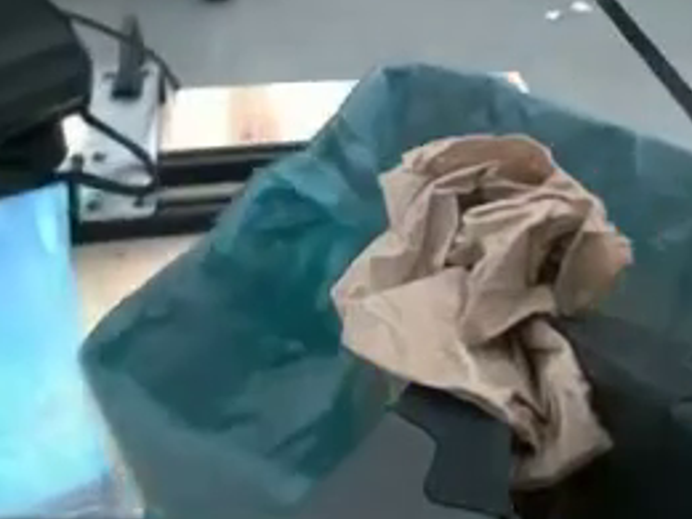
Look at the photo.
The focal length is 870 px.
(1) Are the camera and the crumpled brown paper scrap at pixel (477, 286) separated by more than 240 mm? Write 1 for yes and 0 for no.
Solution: 0
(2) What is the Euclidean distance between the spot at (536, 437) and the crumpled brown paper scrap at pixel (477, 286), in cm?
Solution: approx 2.1 cm
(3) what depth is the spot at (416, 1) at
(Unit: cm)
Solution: The spot at (416, 1) sits about 252.1 cm away.
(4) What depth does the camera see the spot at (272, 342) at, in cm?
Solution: It's roughly 27.7 cm from the lens.
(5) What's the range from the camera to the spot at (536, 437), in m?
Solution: 0.082 m.
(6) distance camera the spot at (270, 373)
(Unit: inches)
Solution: It's about 10.7 in away.
